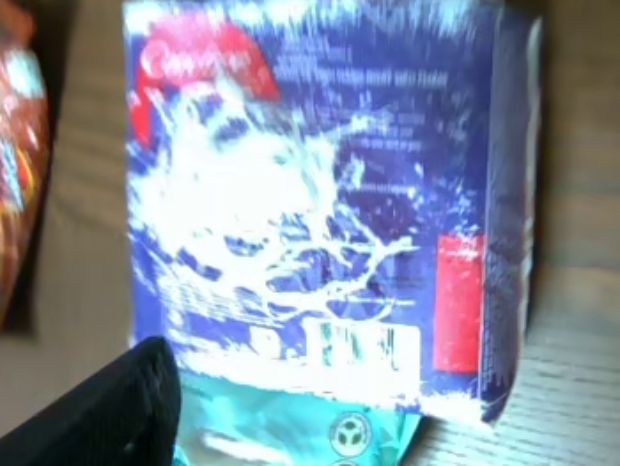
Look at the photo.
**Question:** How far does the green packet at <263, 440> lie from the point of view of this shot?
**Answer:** About 0.198 m

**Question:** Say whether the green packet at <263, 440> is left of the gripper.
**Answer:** Yes

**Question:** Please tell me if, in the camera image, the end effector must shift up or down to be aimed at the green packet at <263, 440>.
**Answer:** Down

